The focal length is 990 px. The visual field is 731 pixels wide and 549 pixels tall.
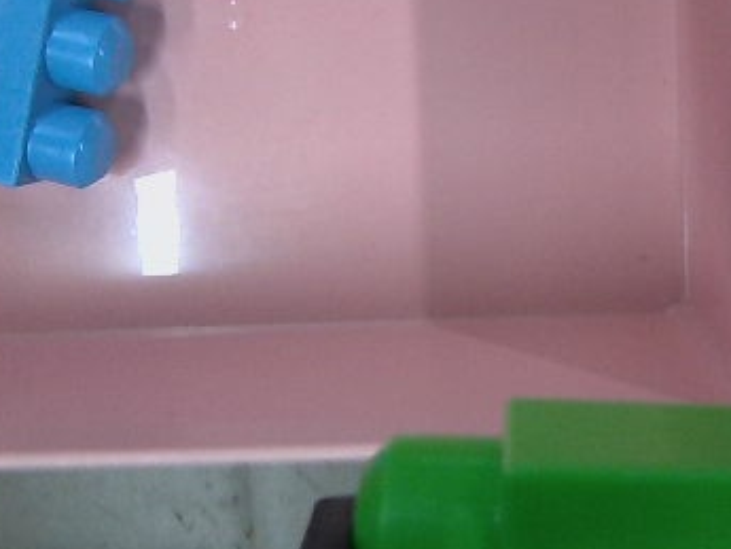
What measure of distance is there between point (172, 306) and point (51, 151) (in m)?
0.071

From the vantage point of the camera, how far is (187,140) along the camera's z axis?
0.353 meters

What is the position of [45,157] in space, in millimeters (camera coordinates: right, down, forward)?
(-102, -38, 328)

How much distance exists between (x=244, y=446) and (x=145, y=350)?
100mm

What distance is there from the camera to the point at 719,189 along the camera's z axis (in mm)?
291

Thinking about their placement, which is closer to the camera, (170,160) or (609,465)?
(609,465)

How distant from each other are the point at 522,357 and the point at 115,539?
0.177m

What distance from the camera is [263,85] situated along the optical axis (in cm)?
34.6

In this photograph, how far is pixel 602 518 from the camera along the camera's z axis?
12.7cm

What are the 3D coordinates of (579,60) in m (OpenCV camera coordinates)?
(0.073, -0.074, 0.329)

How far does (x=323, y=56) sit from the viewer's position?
13.44 inches

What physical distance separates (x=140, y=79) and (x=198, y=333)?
92mm

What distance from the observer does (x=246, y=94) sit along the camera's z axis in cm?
34.7

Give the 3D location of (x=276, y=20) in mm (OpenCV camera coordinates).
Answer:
(-31, -88, 341)

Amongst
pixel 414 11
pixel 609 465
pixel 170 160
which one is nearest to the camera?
pixel 609 465

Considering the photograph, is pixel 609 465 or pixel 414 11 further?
pixel 414 11

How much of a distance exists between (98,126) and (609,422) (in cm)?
23.7

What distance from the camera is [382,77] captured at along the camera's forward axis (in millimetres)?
340

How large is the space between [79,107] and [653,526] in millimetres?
264

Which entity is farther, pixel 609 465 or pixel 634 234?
pixel 634 234

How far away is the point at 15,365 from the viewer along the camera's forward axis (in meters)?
0.348

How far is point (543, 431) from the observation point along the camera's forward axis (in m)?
0.140

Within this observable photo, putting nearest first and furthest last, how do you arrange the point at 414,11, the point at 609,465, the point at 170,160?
the point at 609,465 → the point at 414,11 → the point at 170,160
